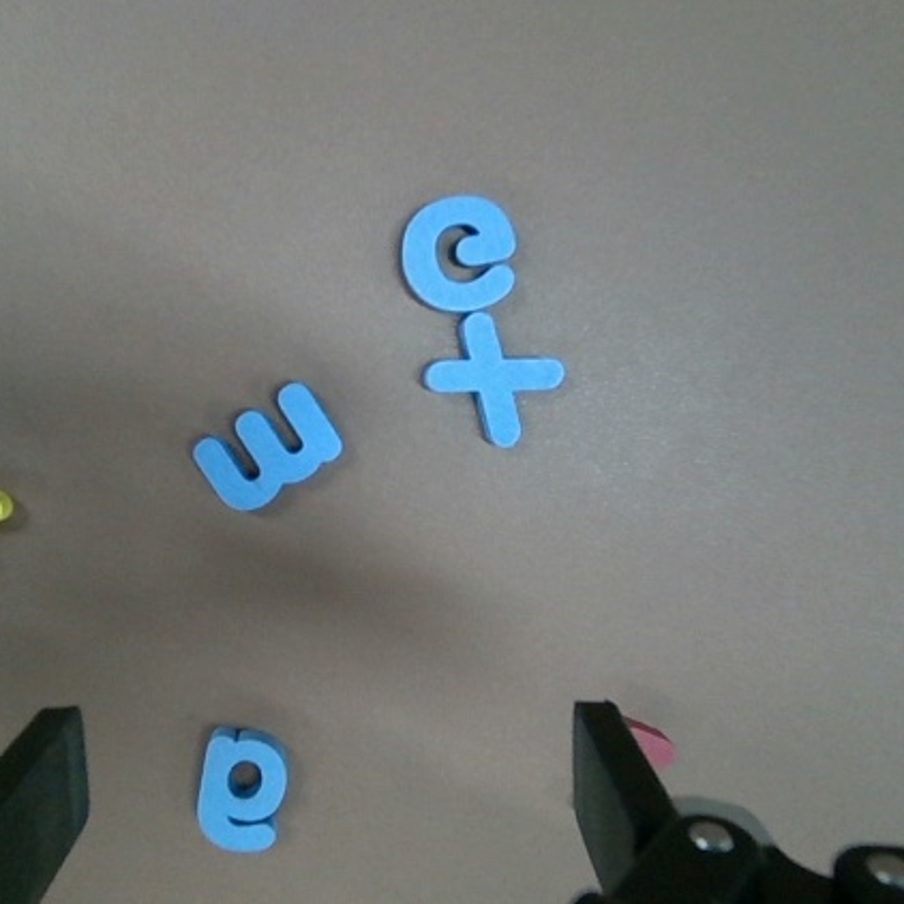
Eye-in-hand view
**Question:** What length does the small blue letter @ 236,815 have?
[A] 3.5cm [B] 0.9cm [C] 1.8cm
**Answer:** A

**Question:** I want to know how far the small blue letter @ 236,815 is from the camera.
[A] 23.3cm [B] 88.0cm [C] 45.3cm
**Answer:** A

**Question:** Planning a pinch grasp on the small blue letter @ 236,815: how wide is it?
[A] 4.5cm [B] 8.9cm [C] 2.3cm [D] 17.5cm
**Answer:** C

